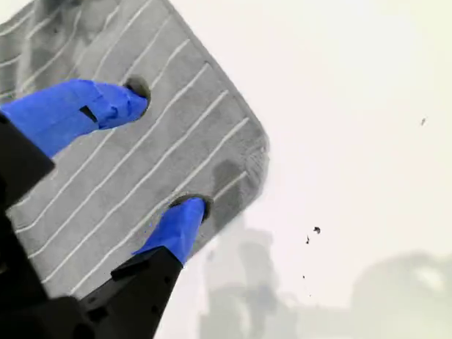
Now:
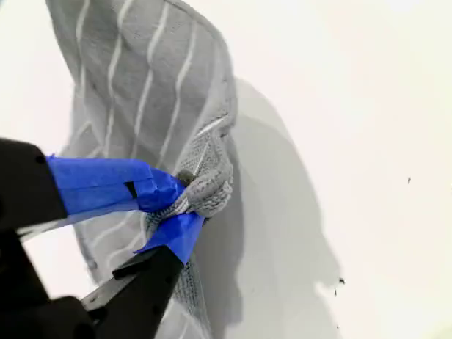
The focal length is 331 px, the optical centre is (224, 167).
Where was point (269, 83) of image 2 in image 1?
out of view
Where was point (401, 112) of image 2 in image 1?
[439, 22]
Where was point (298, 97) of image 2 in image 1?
out of view
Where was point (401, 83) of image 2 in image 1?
out of view
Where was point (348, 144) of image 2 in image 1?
[363, 60]
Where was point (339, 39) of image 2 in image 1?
out of view
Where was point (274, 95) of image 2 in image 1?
out of view
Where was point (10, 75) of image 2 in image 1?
out of view
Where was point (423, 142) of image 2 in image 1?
out of view
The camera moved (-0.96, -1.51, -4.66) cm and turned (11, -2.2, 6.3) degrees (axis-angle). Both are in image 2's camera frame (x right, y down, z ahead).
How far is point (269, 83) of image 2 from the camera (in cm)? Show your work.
Match in image 1: out of view, so can't triangulate
Depth by eye ≈ 26.5 cm
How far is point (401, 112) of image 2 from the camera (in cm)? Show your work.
Match in image 1: (439, 22)
Lens distortion: small
Without the rotation = (439, 22) rotated by (-11, 2.2, -6.3) degrees = (429, 68)
Parallax in y = 68 - 112 = -44 px
Pixels from centre = 68 - 167 = -99 px
Depth = (focal length × move down - pixels from centre × move ahead) / parallax = (331 × (-1.51) - (-99) × (-4.66)) / (-44) = (-499.81 - 461.34) / (-44) = -961.15 / (-44) = 21.8 cm
